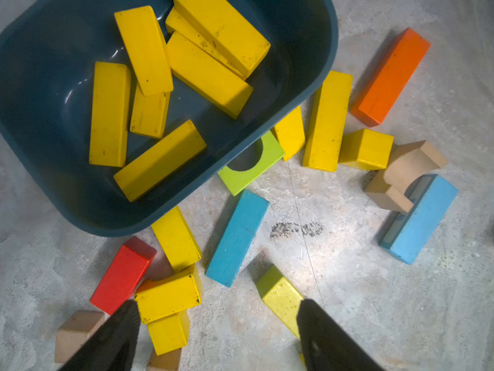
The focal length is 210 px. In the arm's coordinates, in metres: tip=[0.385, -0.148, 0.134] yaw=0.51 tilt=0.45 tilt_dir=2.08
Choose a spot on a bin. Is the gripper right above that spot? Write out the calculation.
Bin: at (31, 105)
Where the gripper would land: (218, 240)
Error right in the image ≈ -0.155 m
Error up in the image ≈ 0.113 m
Image right, in the arm's axes = (cos(yaw), sin(yaw)) = (cos(0.51), sin(0.51)) = (0.873, 0.488)
Image up, in the arm's axes = (-sin(yaw), cos(yaw)) = (-0.488, 0.873)
Move = error right · image right + error up · image up = -0.155 · (0.873, 0.488) + 0.113 · (-0.488, 0.873) = (-0.190, 0.023) m
Goal = tip + move = (0.385, -0.148) + (-0.190, 0.023) = (0.195, -0.125) m
Length of the move = √((-0.190)² + 0.023²) = 0.191 m
Lined up (within 0.02 m)? 0.191 ≥ 0.02, so no
